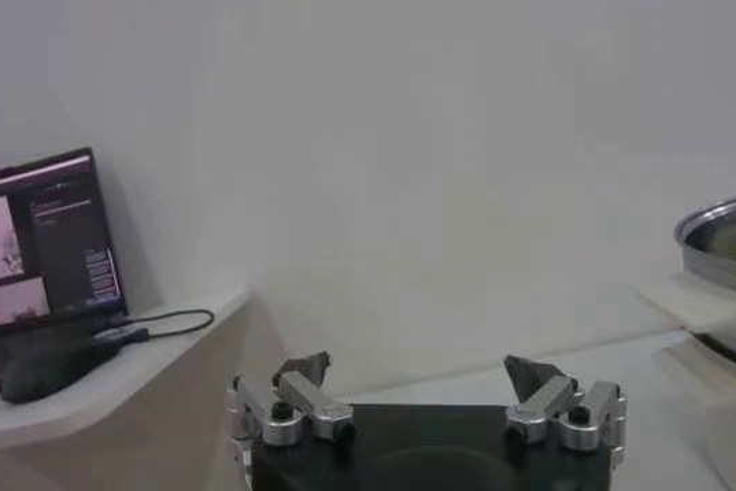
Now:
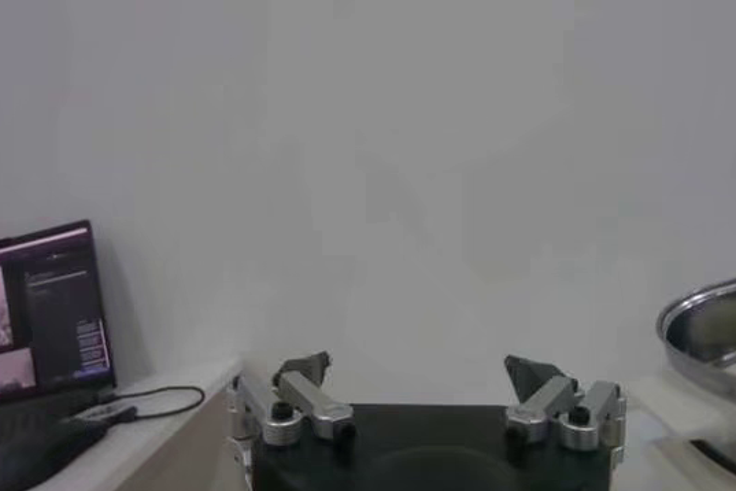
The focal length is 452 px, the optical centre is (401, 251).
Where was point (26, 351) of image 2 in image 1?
[38, 280]
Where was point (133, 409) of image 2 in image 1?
[144, 330]
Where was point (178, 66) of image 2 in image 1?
out of view
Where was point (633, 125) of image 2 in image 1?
[656, 38]
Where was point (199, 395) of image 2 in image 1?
[208, 317]
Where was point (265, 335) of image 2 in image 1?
[272, 264]
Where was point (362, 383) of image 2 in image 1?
[371, 311]
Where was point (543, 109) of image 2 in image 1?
[559, 21]
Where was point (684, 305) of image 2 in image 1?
[706, 216]
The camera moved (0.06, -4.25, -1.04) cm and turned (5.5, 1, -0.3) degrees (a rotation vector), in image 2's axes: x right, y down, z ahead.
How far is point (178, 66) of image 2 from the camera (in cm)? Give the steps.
Same point in image 1: out of view, so can't triangulate
Depth by eye ≈ 64.3 cm
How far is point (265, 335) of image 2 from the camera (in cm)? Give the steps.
Same point in image 1: (272, 264)
Lens distortion: small
Corrected for the turn = (272, 264) rotated by (-5.5, -1, 0.3) degrees = (262, 307)
Disparity in y = 307 − 335 = -28 px
Pixels from centre = 307 − 251 = 56 px
Depth = (focal length × move down − pixels from centre × move ahead) ÷ disparity = (452 × (-4.25) − 56 × (-1.04)) ÷ (-28) = (-1921 − (-58.24)) ÷ (-28) = -1862.76 ÷ (-28) = 66.5 cm
